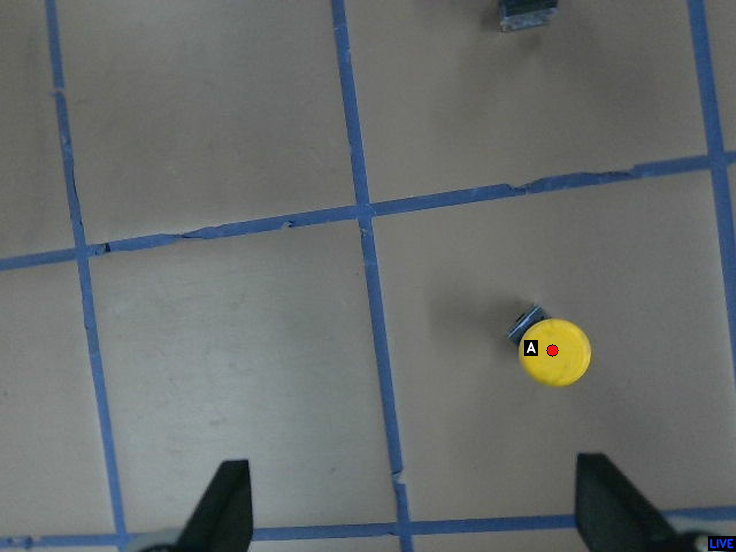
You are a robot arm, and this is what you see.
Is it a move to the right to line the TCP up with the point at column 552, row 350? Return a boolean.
True
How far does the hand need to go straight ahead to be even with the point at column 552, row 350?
0.146 m.
